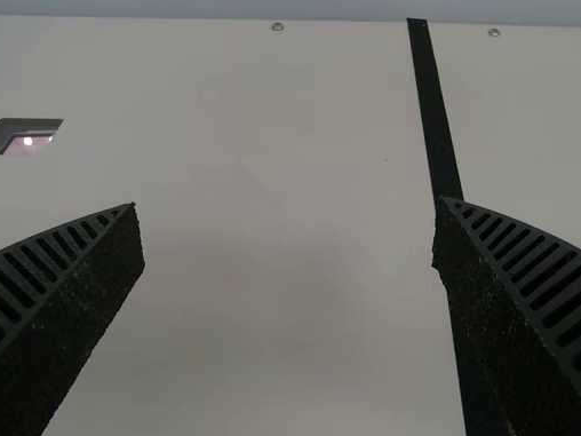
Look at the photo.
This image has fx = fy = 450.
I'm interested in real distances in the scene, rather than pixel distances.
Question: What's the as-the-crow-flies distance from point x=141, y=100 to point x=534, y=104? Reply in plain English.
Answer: Straight line: 387 millimetres.

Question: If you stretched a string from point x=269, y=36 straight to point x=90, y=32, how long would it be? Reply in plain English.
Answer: Straight line: 219 millimetres.

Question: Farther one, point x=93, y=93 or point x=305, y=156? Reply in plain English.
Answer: Point x=93, y=93 is further away.

